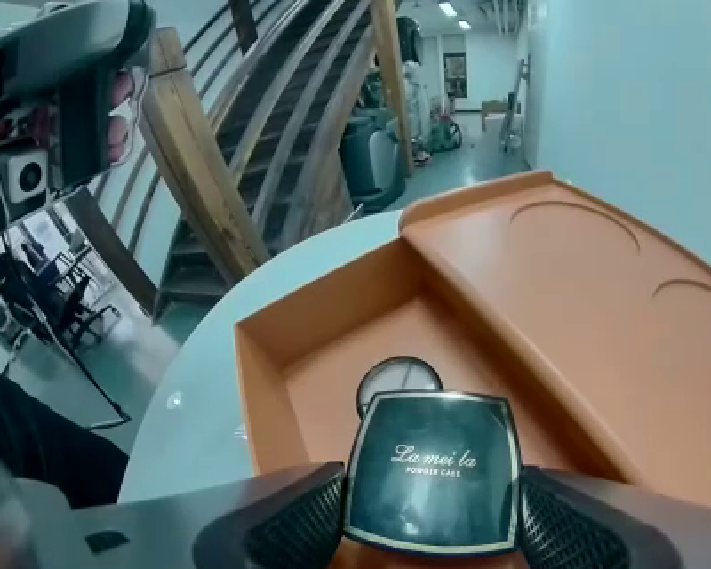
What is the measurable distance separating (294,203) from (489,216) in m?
1.454

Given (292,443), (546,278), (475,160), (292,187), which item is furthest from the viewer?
(475,160)

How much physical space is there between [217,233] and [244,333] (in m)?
0.907

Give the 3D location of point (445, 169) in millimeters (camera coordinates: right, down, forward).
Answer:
(890, -1241, 2696)

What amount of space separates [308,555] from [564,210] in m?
0.227

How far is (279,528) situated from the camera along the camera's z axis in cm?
5.0

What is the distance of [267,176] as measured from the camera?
1.216m

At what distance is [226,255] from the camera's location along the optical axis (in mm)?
1018

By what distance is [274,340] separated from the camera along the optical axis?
18.7cm

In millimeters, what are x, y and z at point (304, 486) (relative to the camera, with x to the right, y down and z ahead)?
(-17, 56, 65)

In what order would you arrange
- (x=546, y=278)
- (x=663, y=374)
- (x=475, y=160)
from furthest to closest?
(x=475, y=160), (x=546, y=278), (x=663, y=374)

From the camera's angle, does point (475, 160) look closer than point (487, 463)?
No

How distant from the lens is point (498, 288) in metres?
0.113

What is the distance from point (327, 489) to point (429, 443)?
0.038 m

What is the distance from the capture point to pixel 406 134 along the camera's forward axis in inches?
94.66

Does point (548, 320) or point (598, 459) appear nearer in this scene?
point (598, 459)

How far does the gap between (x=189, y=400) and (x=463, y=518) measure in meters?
0.239

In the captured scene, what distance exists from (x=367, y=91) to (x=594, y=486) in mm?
2879

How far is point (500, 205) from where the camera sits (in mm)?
170

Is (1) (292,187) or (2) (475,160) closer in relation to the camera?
(1) (292,187)

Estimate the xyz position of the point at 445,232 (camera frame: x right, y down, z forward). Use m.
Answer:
(0.054, -0.034, 0.161)

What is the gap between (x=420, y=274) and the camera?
19.9 centimetres

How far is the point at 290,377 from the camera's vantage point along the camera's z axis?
0.629 feet
